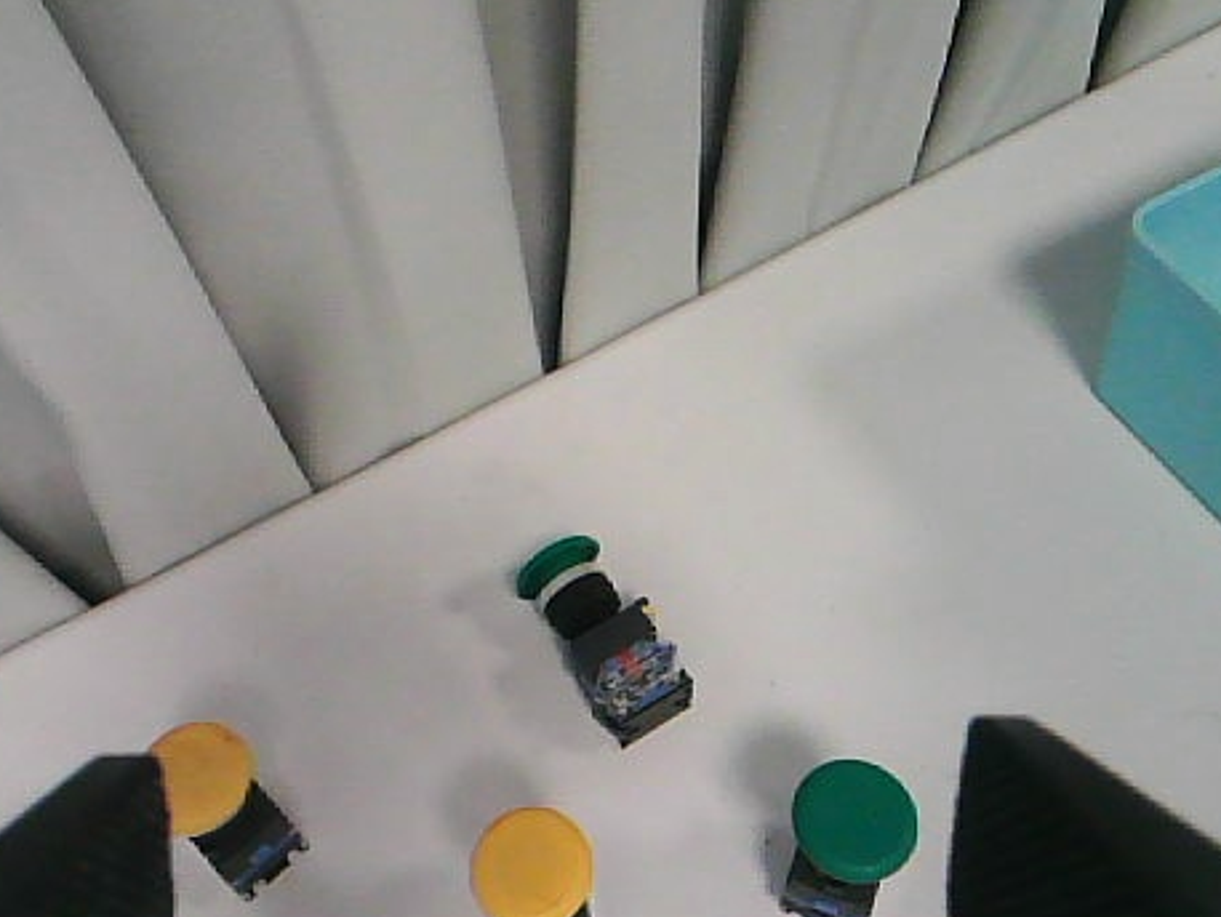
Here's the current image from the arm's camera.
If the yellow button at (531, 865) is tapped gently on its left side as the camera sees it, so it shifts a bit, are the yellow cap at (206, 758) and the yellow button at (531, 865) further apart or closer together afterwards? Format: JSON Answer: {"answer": "further apart"}
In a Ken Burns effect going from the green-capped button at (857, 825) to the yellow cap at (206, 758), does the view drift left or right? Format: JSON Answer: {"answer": "left"}
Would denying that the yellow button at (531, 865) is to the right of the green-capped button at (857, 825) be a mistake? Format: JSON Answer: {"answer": "no"}
